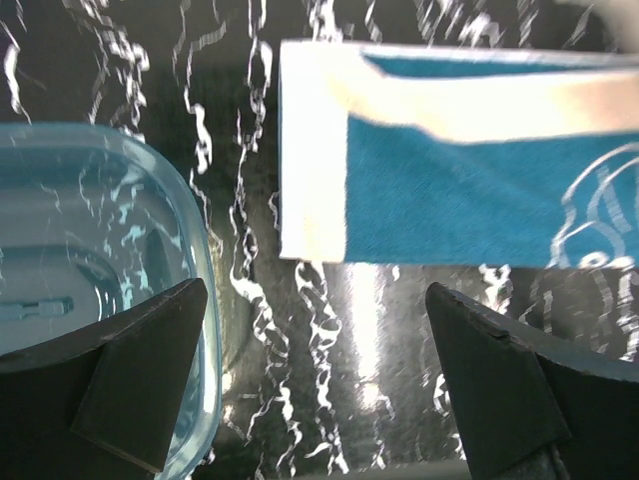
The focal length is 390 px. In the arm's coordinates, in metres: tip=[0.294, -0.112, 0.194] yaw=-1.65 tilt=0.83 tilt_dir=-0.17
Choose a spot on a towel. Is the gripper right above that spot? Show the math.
Towel: pixel (424, 155)
Going straight down, the gripper lands at: (297, 258)
Gap right in the image ≈ 0.103 m
Gap up in the image ≈ 0.085 m
Image right, in the arm's axes = (cos(yaw), sin(yaw)) = (cos(-1.65), sin(-1.65)) = (-0.079, -0.997)
Image up, in the arm's axes = (-sin(yaw), cos(yaw)) = (0.997, -0.079)
Move = gap right × image right + gap up × image up = 0.103 × (-0.079, -0.997) + 0.085 × (0.997, -0.079) = (0.077, -0.109) m
New position = tip + move = (0.294, -0.112) + (0.077, -0.109) = (0.371, -0.221) m
Distance to move = √(0.077² + (-0.109)²) = 0.133 m
Lined up (within 0.02 m)? 0.133 ≥ 0.02, so no
